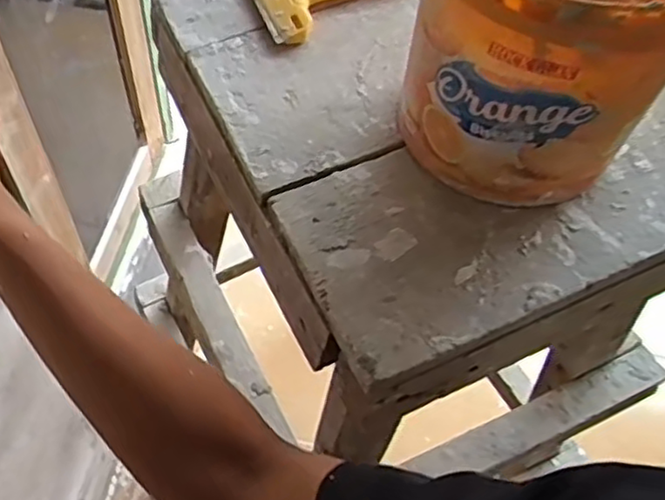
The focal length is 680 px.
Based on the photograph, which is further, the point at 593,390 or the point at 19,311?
the point at 593,390

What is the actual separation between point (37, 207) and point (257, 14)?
408mm

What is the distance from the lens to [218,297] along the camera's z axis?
0.775 metres

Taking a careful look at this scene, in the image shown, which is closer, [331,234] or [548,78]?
[548,78]

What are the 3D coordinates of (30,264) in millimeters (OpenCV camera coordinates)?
(-172, 9, 371)

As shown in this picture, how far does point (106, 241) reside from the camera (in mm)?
1057

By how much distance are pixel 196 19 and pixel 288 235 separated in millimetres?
211

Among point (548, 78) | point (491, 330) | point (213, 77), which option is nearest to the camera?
point (548, 78)

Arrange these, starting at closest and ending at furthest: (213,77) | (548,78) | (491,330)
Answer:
(548,78) → (491,330) → (213,77)

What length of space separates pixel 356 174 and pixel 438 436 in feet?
3.648

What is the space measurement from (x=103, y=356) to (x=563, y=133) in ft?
0.952

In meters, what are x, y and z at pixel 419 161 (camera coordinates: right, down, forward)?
(0.058, -0.061, 0.478)

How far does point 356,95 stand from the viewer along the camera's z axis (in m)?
0.507

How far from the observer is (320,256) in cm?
43.5

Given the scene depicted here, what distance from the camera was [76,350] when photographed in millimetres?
385

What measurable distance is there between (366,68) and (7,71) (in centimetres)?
37.2

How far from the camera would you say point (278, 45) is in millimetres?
525

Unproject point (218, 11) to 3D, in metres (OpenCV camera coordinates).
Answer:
(-0.093, -0.194, 0.539)

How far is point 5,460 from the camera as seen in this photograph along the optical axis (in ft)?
2.819

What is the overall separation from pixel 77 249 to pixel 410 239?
63.4 cm

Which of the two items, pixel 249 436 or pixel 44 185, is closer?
pixel 249 436

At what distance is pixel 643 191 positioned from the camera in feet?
1.581

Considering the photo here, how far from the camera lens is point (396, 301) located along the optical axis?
422 mm
